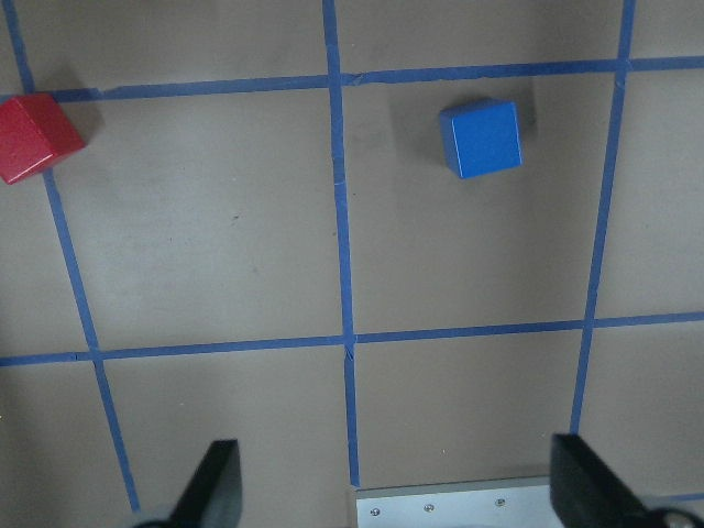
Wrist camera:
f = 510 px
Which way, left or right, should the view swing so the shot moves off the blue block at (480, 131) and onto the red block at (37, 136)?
left
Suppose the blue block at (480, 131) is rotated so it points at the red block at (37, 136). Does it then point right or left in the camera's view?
left
